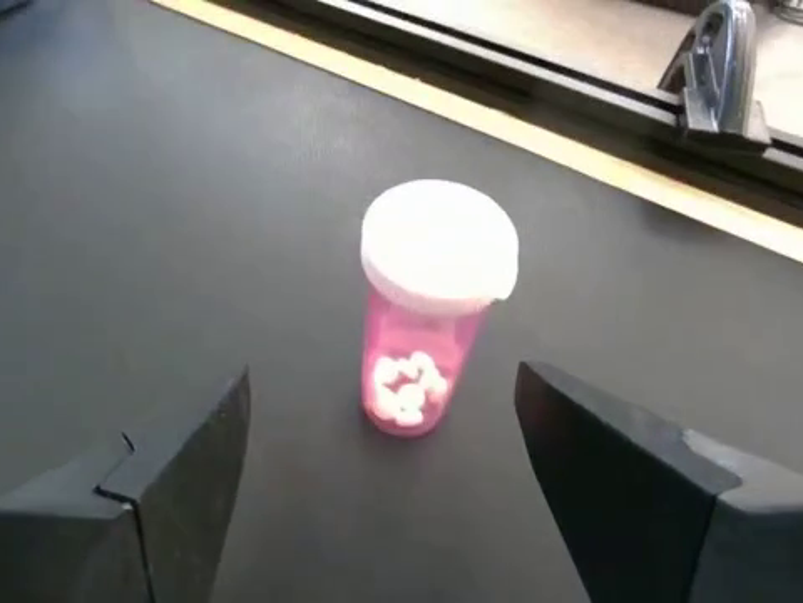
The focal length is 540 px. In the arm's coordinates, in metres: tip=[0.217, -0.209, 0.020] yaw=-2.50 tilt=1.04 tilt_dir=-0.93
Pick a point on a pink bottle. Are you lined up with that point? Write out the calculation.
Pink bottle: at (432, 310)
Spot straight below the gripper: (398, 388)
Offset right in the picture ~ 0.004 m
Offset up in the picture ~ 0.000 m
Picture right, in the arm's axes = (cos(yaw), sin(yaw)) = (cos(-2.50), sin(-2.50)) = (-0.801, -0.598)
Picture up, in the arm's axes = (-sin(yaw), cos(yaw)) = (0.598, -0.801)
Move = offset right * picture right + offset up * picture up = 0.004 * (-0.801, -0.598) + 0.000 * (0.598, -0.801) = (-0.003, -0.002) m
Goal = tip + move = (0.217, -0.209) + (-0.003, -0.002) = (0.214, -0.211) m
Length of the move = sqrt((-0.003)**2 + (-0.002)**2) = 0.004 m
Lined up (within 0.02 m)? 0.004 < 0.02, so yes
